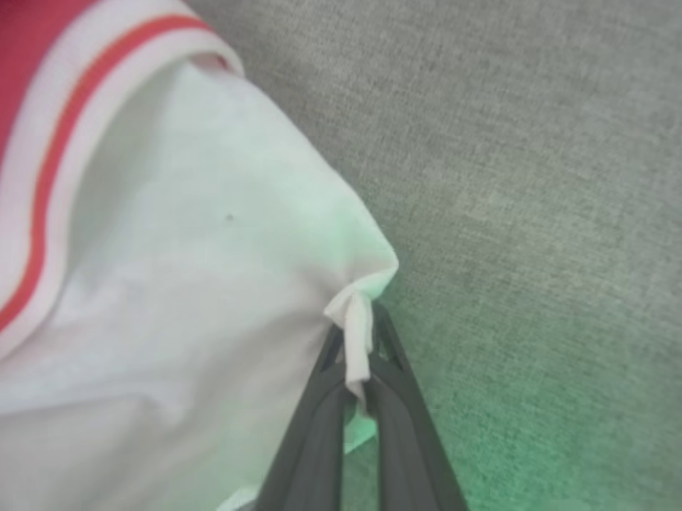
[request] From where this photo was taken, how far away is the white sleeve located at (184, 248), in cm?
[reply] Approx. 9.5 cm.
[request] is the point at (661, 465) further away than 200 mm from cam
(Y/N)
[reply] N.
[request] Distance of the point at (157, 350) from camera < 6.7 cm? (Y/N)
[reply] N.
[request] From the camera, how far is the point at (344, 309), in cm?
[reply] Approx. 8.4 cm.
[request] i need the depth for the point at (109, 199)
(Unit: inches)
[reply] Approx. 3.7 in.
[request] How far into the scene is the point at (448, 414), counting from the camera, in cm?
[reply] Approx. 9.1 cm.
